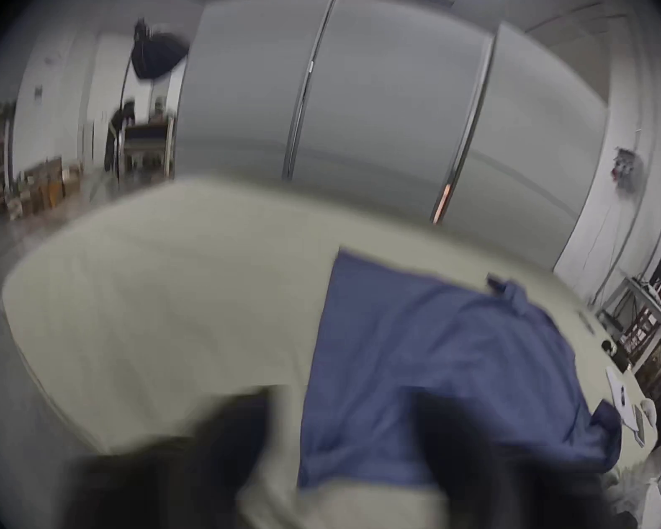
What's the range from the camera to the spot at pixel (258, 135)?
1.37 m
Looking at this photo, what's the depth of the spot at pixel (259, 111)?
1.30 m
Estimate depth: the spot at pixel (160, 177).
2.69 m
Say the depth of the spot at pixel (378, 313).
0.37 m
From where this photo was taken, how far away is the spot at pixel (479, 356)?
0.31 m
